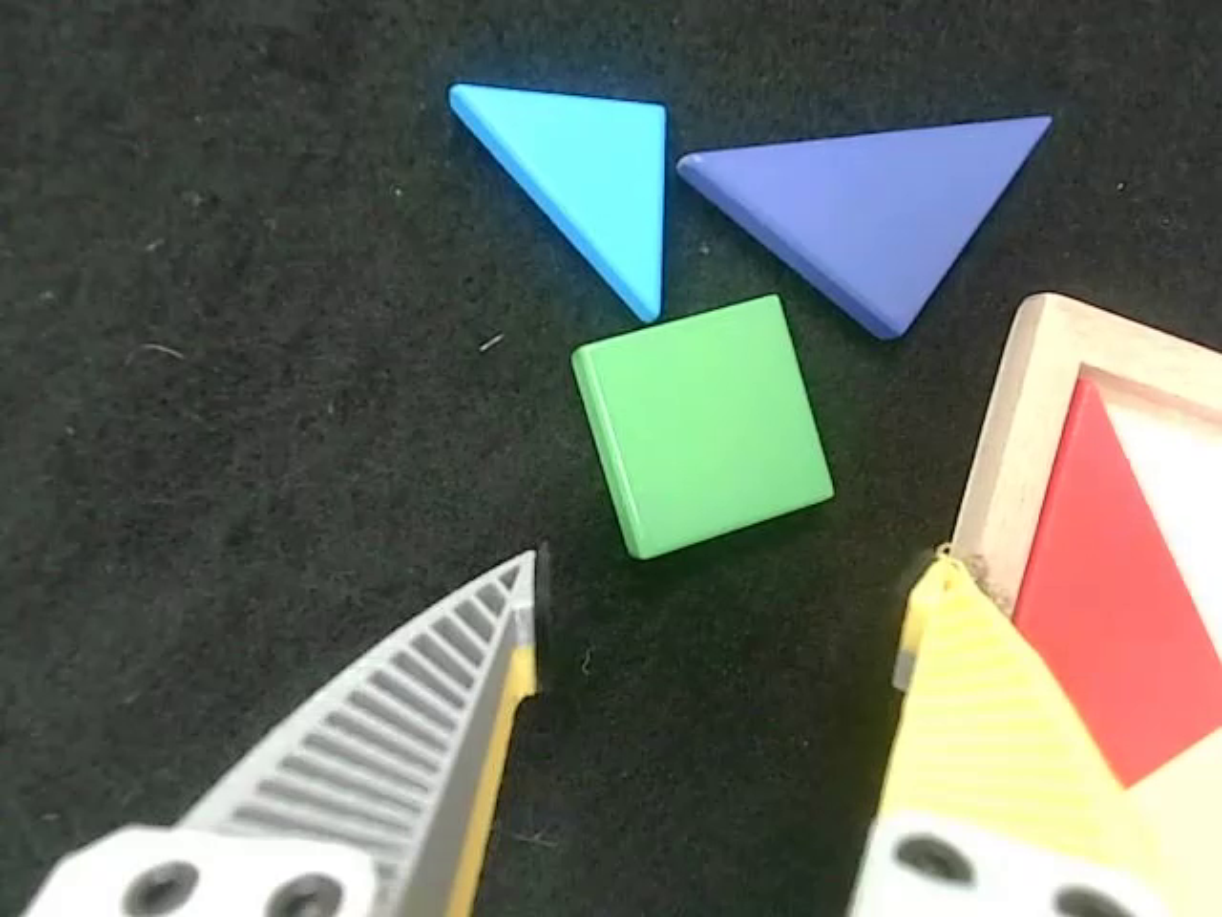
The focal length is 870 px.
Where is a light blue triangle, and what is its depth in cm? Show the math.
Position in the image: (583, 182)
Opposite edges: (544, 211), (662, 106)
Apparent size = √((662 - 544)² + (211 - 106)²) = 158 px
Actual size ≈ 2.5 cm
Depth = focal length × actual size / apparent size = 870 × 2.5 / 158 = 13.8 cm
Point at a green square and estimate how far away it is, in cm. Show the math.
Position in the image: (705, 426)
Opposite edges: (673, 321), (732, 531)
Apparent size = √((732 - 673)² + (531 - 321)²) = 218 px
Actual size ≈ 3.5 cm
Depth = focal length × actual size / apparent size = 870 × 3.5 / 218 = 14.0 cm
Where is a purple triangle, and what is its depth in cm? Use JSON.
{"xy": [869, 201], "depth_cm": 14.4}
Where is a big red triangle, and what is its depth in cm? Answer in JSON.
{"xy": [1131, 602], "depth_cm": 15.3}
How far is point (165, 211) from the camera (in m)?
0.134
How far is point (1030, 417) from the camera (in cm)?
15.1
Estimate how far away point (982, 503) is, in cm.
15.2
